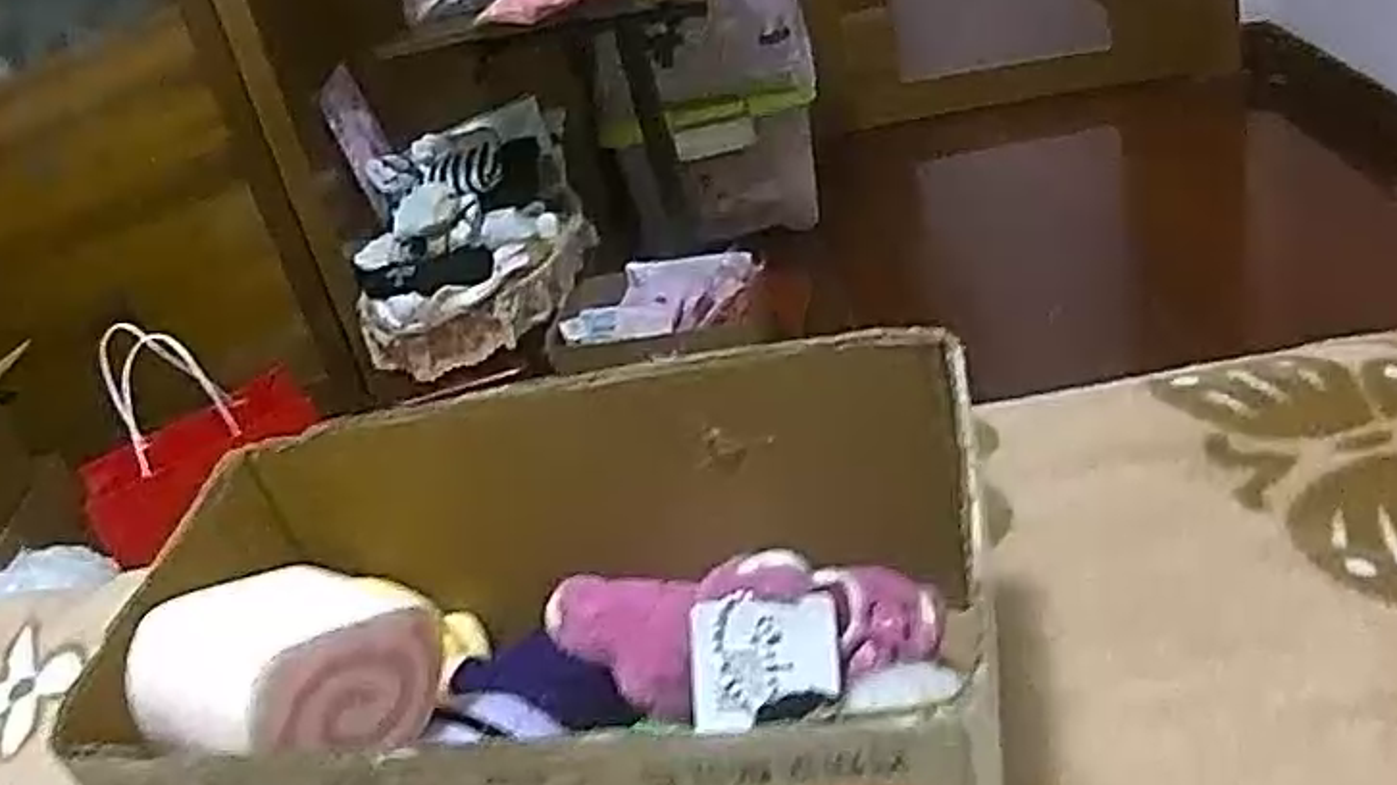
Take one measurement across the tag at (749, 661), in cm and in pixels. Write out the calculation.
Real size: about 4.1 cm
Opposite edges: (689, 664), (839, 659)
Apparent size = sqrt((839 - 689)^2 + (664 - 659)^2) = 150 px
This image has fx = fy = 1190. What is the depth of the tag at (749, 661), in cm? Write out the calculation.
Depth = focal length * real size / apparent size = 1190 * 4.1 / 150 = 32.5 cm
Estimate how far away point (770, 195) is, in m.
1.600
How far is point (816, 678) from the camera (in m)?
0.310
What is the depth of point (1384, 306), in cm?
123.6
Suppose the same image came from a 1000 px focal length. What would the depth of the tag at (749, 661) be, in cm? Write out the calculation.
Depth = focal length * real size / apparent size = 1000 * 4.1 / 150 = 27.3 cm
